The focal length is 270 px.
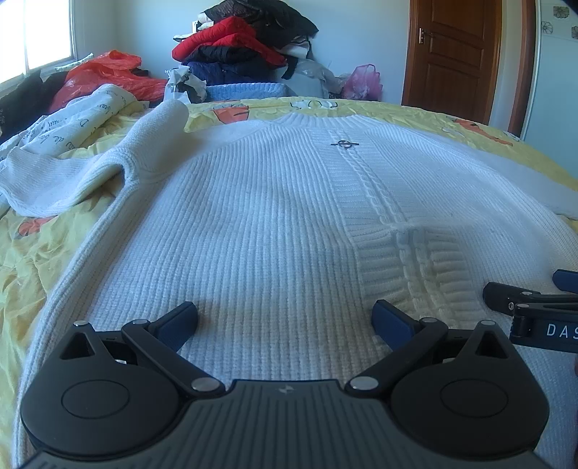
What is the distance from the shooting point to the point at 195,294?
14.6cm

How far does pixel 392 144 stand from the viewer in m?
0.337

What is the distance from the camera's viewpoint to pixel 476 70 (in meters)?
1.514

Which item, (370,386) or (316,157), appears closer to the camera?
(370,386)

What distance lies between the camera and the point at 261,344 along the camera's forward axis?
0.124 metres

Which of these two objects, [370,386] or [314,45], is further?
[314,45]

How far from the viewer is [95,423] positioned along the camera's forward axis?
3.8 centimetres

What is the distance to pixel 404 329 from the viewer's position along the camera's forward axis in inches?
3.83

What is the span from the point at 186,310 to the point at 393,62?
7.657ft

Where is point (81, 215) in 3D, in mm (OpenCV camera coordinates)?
(-201, -24, 211)

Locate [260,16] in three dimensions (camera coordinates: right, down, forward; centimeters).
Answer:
(-15.6, -140.3, 125.7)

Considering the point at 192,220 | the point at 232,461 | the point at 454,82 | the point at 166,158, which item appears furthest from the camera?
the point at 454,82

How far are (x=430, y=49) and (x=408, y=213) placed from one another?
7.402 feet

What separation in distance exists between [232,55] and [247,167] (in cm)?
134.8

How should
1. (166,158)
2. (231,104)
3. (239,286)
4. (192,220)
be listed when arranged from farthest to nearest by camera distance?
(231,104) → (166,158) → (192,220) → (239,286)

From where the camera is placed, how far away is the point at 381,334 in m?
0.121

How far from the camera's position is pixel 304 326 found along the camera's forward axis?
0.435 feet

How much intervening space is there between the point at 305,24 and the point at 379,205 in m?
2.079

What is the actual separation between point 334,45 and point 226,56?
3.332 feet

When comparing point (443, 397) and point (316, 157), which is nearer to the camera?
point (443, 397)

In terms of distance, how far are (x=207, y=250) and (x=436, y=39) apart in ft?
7.927

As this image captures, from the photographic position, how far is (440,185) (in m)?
0.255

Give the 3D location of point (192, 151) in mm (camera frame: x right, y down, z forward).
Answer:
(-113, -108, 303)
